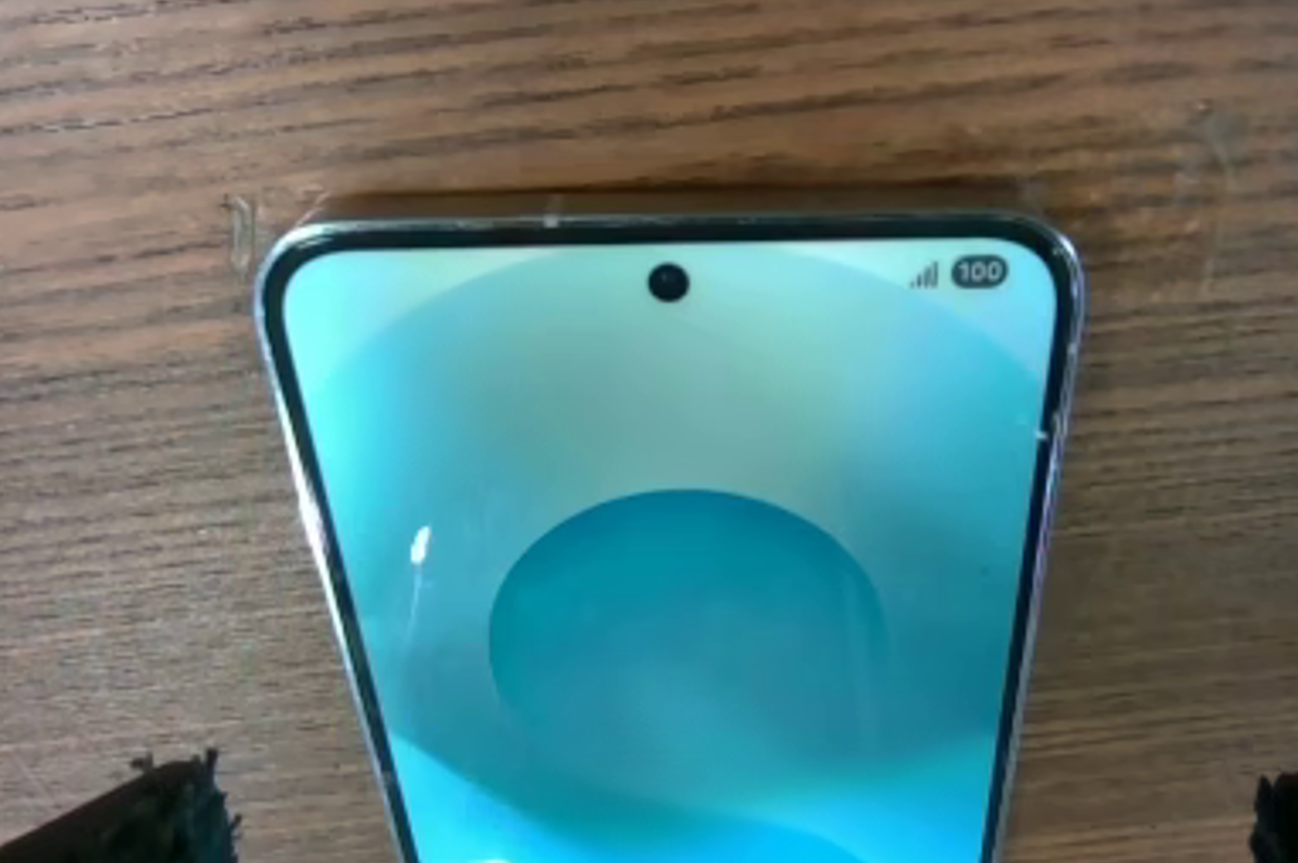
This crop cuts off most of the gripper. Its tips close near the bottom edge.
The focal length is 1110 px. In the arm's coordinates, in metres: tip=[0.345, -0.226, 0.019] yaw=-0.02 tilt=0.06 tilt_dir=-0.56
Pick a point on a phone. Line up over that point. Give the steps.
Phone: pixel (677, 426)
Spot straight below the gripper: (746, 664)
Offset right in the picture ≈ -0.006 m
Offset up in the picture ≈ 0.028 m
Picture right, in the arm's axes = (cos(yaw), sin(yaw)) = (cos(-0.02), sin(-0.02)) = (1.000, -0.020)
Picture up, in the arm's axes = (-sin(yaw), cos(yaw)) = (0.020, 1.000)
Move = offset right × picture right + offset up × picture up = -0.006 × (1.000, -0.020) + 0.028 × (0.020, 1.000) = (-0.005, 0.028) m
Goal = tip + move = (0.345, -0.226) + (-0.005, 0.028) = (0.340, -0.198) m
Distance to move = √((-0.005)² + 0.028²) = 0.028 m
Lined up before moving (within 0.02 m)? 0.028 ≥ 0.02, so no
